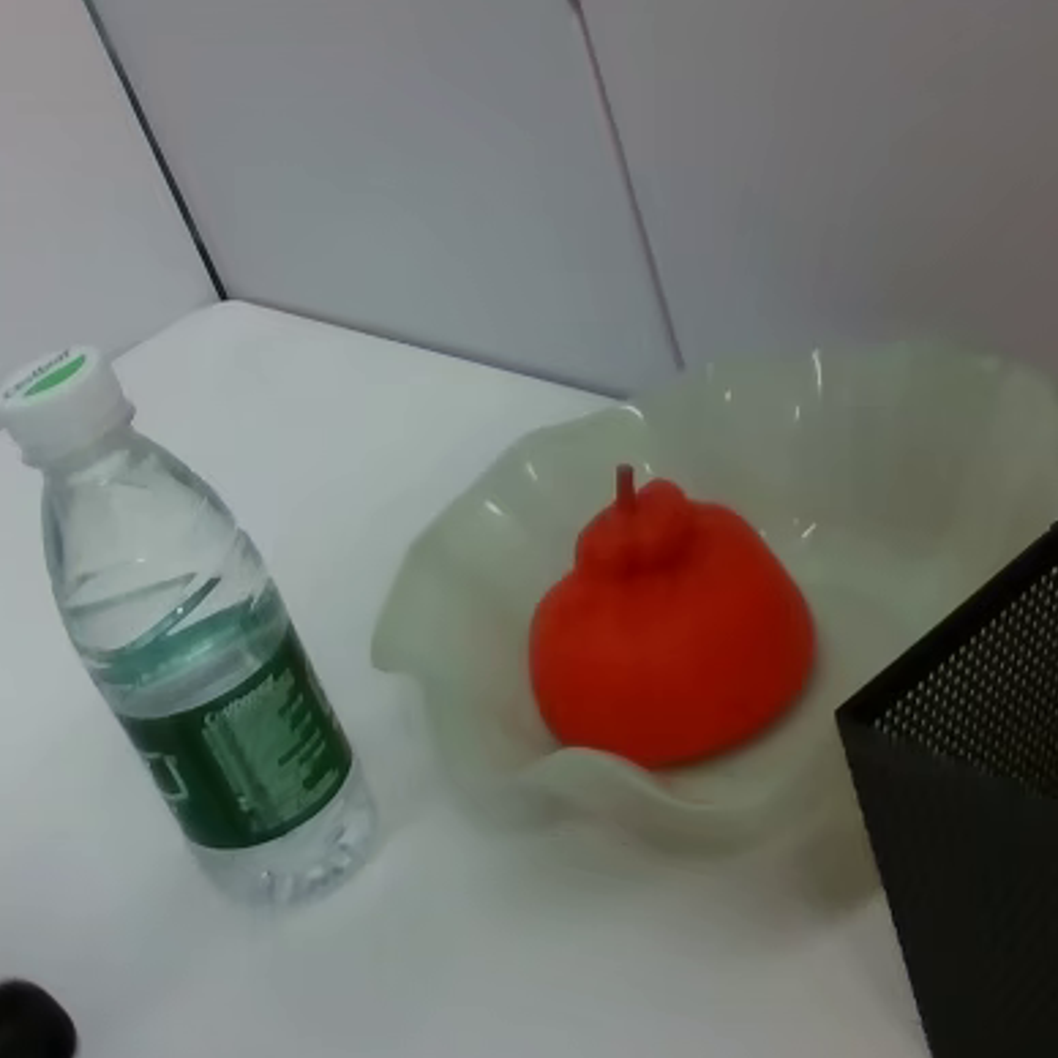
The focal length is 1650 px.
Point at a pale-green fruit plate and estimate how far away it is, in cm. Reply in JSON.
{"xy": [1013, 432], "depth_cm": 48.3}
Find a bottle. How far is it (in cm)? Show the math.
Pixel: (194, 672)
Opposite edges: (44, 357), (314, 896)
Size in pixels = √((314 - 44)² + (896 - 357)²) = 603 px
Real size ≈ 17.8 cm
Depth = focal length × real size / size in pixels = 1650 × 17.8 / 603 = 48.7 cm
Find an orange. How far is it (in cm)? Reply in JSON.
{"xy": [666, 628], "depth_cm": 46.9}
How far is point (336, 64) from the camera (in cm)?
71.9
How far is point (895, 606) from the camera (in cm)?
51.0
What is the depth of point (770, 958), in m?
0.422
